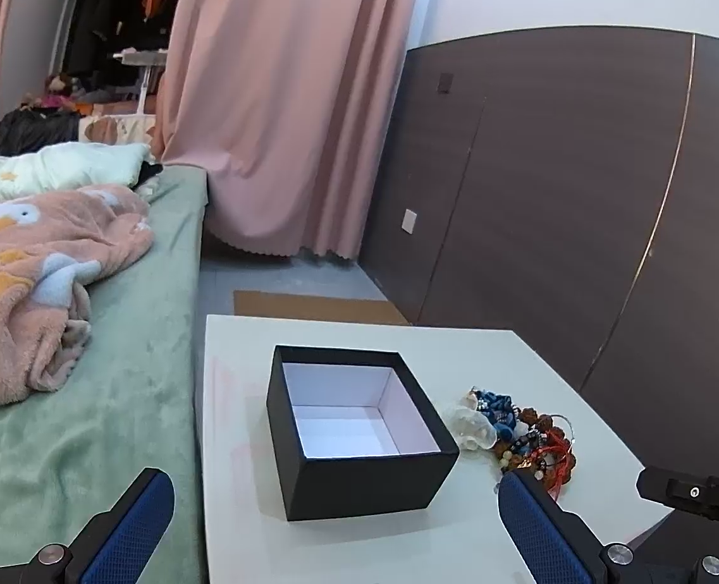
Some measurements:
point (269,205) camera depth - 162 centimeters
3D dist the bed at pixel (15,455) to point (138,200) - 61 centimeters
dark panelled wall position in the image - (616,202)
